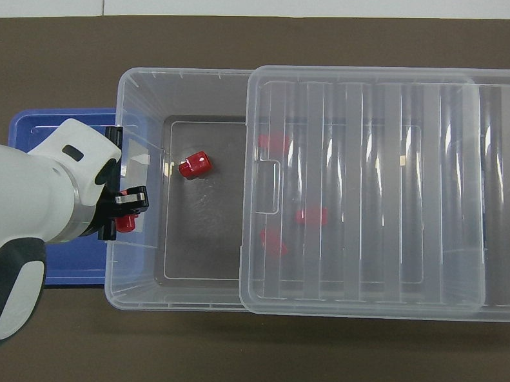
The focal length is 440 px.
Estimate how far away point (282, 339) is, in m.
0.833
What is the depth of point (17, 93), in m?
0.884
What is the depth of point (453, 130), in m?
0.697
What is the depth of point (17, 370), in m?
0.815
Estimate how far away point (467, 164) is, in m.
0.689
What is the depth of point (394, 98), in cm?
69.8
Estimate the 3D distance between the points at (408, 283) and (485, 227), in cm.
14.8
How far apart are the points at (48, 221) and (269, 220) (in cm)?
34.1
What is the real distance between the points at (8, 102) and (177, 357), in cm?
60.7
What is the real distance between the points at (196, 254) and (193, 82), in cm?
34.3
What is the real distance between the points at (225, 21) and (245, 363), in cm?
67.1
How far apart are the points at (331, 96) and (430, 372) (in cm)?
53.5
